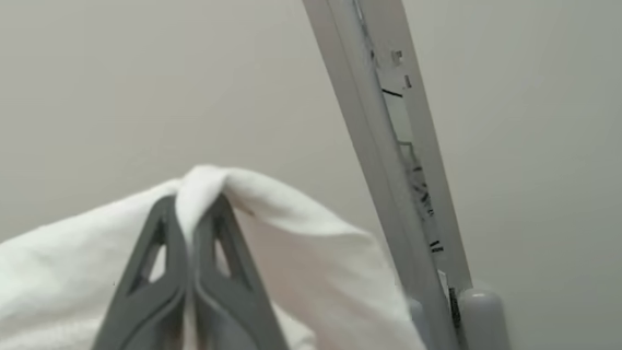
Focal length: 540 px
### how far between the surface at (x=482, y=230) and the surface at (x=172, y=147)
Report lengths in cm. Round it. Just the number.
30

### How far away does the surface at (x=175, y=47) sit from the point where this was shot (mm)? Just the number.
482

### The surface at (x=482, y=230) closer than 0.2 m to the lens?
No

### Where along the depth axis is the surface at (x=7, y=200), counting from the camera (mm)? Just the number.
641

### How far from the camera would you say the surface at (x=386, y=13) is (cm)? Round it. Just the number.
44

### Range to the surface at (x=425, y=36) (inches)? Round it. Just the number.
18

